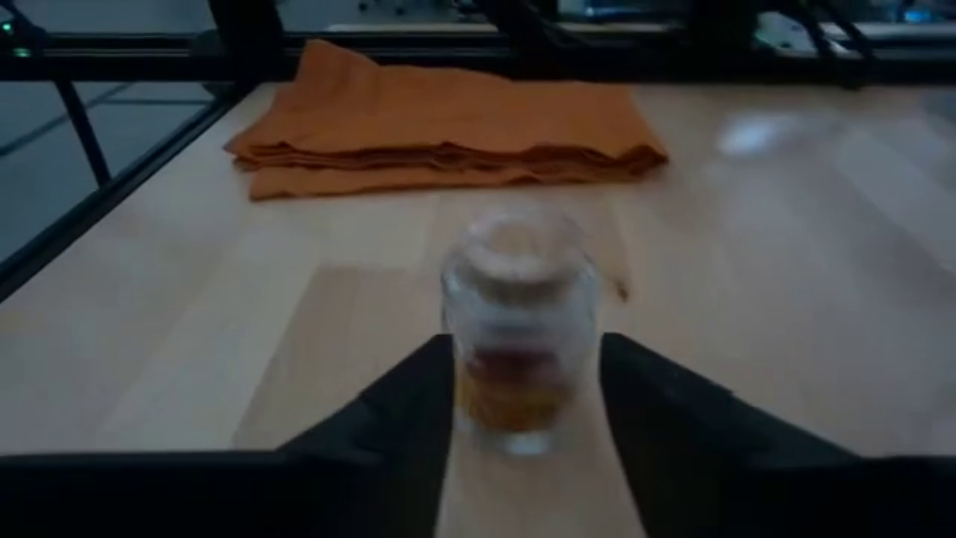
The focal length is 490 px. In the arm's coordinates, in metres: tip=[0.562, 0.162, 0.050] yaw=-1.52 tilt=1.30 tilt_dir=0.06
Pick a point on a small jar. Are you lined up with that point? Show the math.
Small jar: at (519, 283)
Going straight down, the gripper lands at: (529, 353)
Error right in the picture: about -0.002 m
Error up in the picture: about 0.006 m
Picture right, in the arm's axes = (cos(yaw), sin(yaw)) = (cos(-1.52), sin(-1.52)) = (0.051, -0.999)
Picture up, in the arm's axes = (-sin(yaw), cos(yaw)) = (0.999, 0.051)
Move = error right * picture right + error up * picture up = -0.002 * (0.051, -0.999) + 0.006 * (0.999, 0.051) = (0.006, 0.002) m
Target = tip + move = (0.562, 0.162) + (0.006, 0.002) = (0.568, 0.164) m
Distance to move = sqrt(0.006^2 + 0.002^2) = 0.006 m
Lined up (within 0.02 m)? 0.006 < 0.02, so yes
